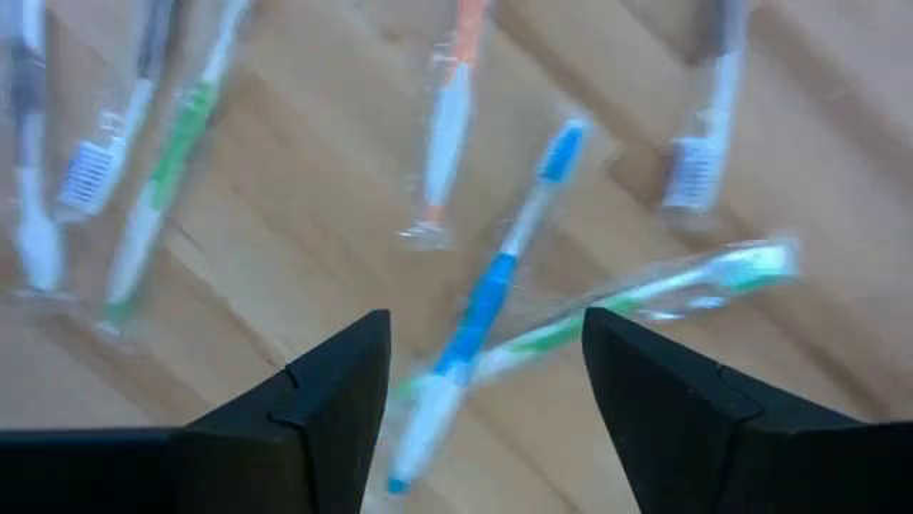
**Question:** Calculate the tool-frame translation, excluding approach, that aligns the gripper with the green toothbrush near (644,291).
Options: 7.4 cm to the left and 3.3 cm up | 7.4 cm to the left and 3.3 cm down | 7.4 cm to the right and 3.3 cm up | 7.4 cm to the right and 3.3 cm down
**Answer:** 7.4 cm to the right and 3.3 cm down

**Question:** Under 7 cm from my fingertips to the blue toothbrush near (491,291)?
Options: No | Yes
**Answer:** No

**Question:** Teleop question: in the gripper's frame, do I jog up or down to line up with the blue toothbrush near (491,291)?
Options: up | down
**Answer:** down

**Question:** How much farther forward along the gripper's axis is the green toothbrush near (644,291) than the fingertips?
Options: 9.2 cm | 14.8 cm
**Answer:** 9.2 cm

